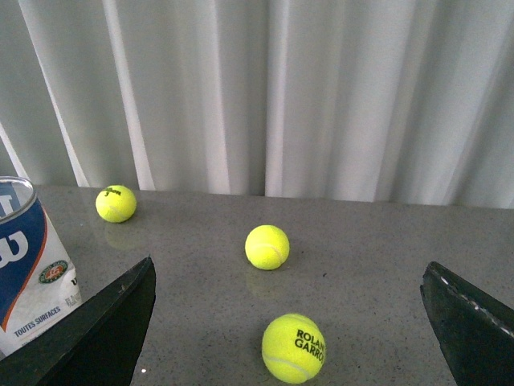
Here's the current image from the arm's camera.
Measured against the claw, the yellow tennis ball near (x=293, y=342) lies right.
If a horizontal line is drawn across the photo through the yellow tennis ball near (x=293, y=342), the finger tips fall above it.
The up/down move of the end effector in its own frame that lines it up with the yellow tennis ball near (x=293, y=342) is 21.5 cm down.
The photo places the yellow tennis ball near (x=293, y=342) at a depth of 31.8 cm.
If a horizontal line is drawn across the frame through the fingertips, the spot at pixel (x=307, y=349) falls below it.
